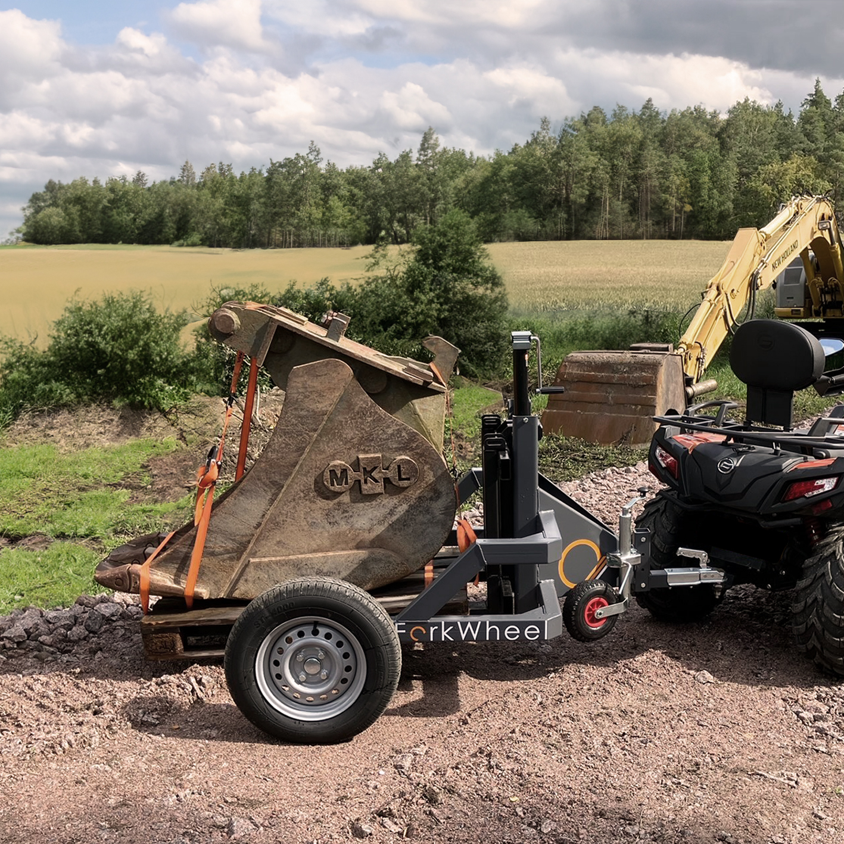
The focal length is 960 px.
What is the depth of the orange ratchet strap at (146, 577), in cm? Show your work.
Edge pixels: (171, 532), (143, 613)
Real span ≈ 38.4 cm
Span in the image = √((171 − 143)² + (613 − 532)²) = 86 px
Distance = focal length × real span ÷ span in the image = 960 × 38.4 ÷ 86 = 428.7 cm
